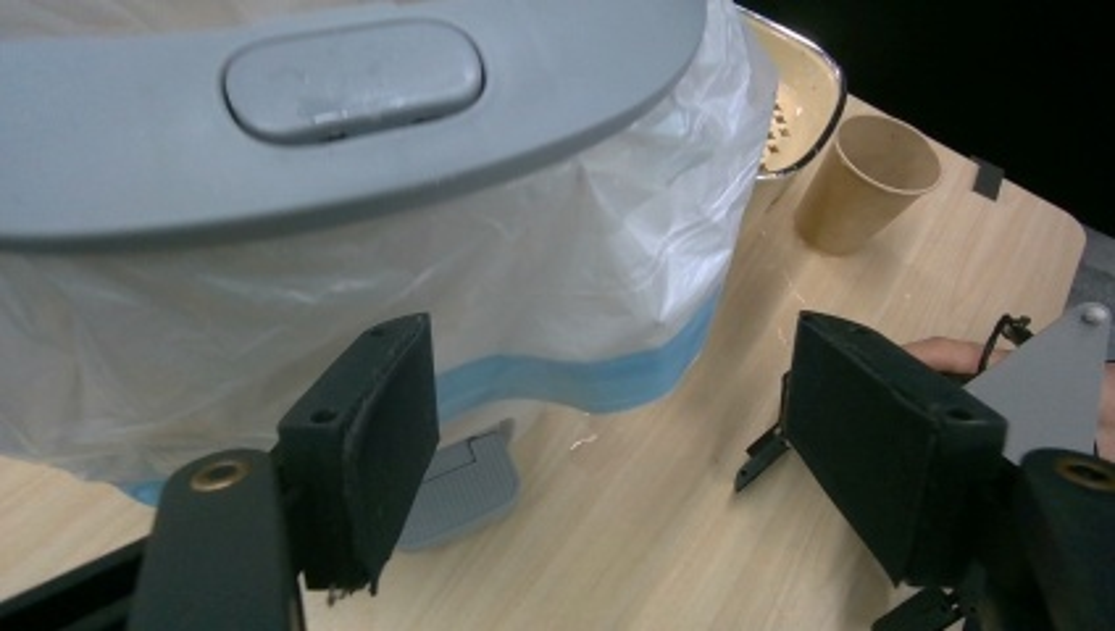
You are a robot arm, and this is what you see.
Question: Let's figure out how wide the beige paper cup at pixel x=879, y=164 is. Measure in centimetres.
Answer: 6 centimetres or so.

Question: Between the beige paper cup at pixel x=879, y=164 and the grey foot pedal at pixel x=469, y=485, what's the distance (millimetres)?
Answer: About 355 millimetres apart.

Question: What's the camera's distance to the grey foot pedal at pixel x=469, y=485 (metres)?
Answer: It's roughly 0.28 metres from the lens.

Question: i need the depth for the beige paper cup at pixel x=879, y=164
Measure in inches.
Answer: Maybe 16 inches.

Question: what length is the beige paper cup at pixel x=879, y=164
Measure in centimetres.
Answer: 10 centimetres end to end.

